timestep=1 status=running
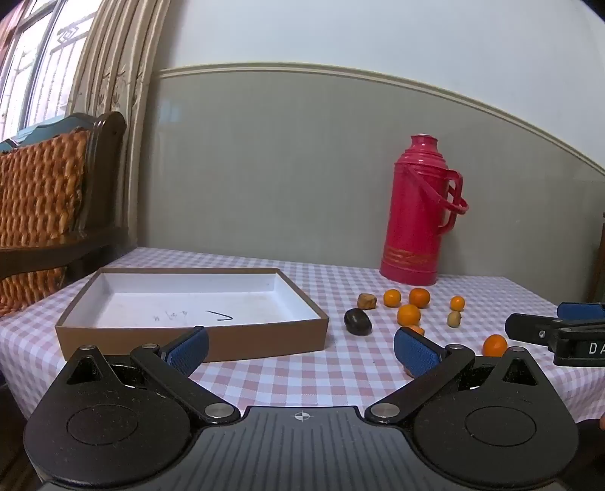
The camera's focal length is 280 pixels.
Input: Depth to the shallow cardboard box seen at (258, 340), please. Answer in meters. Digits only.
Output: 0.302
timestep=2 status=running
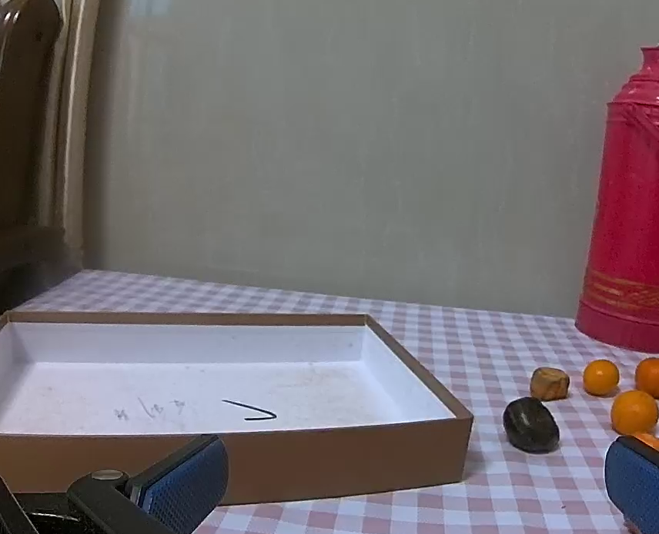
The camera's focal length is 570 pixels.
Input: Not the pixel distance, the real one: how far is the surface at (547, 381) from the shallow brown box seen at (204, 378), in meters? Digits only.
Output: 0.283
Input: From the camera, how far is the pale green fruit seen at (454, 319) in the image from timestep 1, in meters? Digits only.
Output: 0.416
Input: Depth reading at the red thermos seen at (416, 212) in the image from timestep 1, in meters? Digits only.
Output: 0.606
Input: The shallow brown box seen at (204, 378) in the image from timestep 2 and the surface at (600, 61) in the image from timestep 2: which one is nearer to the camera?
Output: shallow brown box seen at (204, 378) in the image from timestep 2
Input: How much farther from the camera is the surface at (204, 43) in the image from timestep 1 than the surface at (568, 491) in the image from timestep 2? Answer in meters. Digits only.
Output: 0.333
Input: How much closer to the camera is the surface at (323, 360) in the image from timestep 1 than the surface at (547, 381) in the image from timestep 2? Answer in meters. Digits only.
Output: 0.128
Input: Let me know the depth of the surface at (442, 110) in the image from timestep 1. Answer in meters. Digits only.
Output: 0.674
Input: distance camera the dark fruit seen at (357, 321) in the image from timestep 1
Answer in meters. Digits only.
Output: 0.382
